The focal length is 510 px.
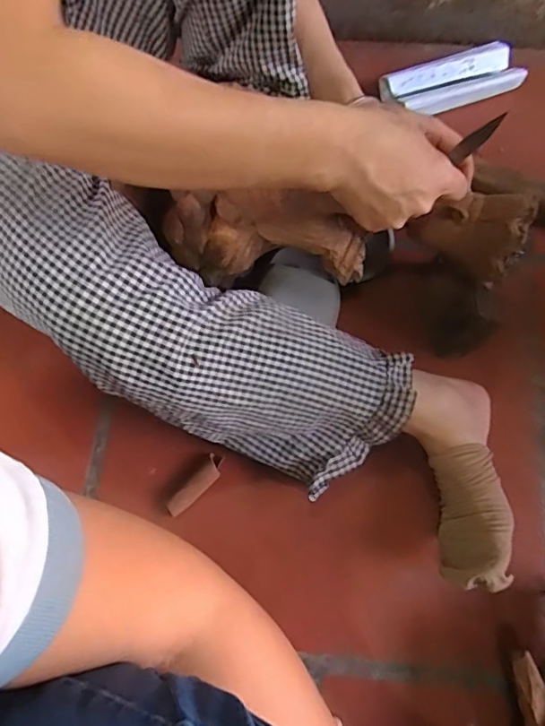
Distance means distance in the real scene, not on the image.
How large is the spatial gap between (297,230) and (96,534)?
34.7cm

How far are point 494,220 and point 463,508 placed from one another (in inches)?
10.92

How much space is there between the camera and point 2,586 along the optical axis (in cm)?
16.8

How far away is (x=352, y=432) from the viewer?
526 millimetres

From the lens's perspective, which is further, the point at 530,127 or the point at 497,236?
the point at 530,127

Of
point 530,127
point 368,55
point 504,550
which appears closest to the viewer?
point 504,550

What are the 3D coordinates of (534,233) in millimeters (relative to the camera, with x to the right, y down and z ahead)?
(356, -176, 687)

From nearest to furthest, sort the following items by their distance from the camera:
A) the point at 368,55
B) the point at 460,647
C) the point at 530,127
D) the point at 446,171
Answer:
the point at 446,171 < the point at 460,647 < the point at 530,127 < the point at 368,55

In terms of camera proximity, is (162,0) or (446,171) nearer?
(446,171)

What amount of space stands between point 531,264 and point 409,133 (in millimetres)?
393

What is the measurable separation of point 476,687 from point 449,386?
0.979 feet

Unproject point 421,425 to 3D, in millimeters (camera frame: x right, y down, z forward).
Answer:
(152, 63, 514)

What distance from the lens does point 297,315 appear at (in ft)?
1.648

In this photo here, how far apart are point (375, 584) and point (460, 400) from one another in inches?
8.53

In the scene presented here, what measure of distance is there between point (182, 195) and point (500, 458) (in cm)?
45.1

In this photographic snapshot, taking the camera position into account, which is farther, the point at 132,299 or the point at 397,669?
the point at 397,669

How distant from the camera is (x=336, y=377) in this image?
1.616 ft

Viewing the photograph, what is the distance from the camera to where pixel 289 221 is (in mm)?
482

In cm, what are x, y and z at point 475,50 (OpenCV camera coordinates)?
(30.6, -47.0, 76.1)

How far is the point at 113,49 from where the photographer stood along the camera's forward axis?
0.291 m

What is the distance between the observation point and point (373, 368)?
1.676 feet

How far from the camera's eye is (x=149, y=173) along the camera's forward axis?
12.86 inches

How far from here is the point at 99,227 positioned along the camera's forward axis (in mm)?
427
